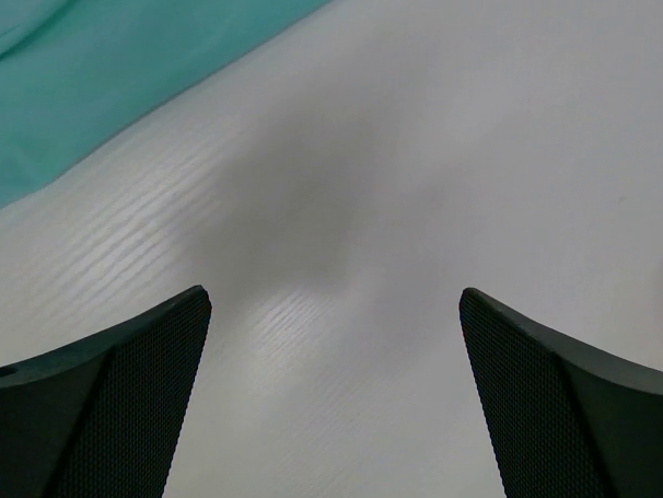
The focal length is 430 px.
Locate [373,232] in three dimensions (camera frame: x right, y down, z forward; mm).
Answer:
(24, -9, 239)

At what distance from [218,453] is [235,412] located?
1.02 inches

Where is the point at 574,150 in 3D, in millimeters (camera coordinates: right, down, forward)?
(150, -61, 259)

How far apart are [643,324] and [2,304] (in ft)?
1.26

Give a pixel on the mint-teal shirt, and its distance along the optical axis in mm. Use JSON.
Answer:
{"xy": [119, 70], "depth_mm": 196}

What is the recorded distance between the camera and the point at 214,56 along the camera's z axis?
198 mm

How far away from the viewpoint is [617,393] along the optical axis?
2.53 inches

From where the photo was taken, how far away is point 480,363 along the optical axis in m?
0.13

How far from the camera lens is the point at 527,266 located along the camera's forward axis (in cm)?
26.3

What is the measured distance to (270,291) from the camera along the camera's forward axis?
0.759 ft

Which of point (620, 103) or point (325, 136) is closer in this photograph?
point (325, 136)

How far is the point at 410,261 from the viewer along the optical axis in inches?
9.68

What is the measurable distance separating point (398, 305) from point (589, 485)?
0.576 feet

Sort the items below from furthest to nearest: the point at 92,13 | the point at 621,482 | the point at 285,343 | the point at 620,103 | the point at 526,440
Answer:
the point at 620,103
the point at 285,343
the point at 92,13
the point at 526,440
the point at 621,482

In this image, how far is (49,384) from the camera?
0.228 feet

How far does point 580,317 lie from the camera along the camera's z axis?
27.7 centimetres

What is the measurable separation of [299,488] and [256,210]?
0.540 ft

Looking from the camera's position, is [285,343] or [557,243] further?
[557,243]
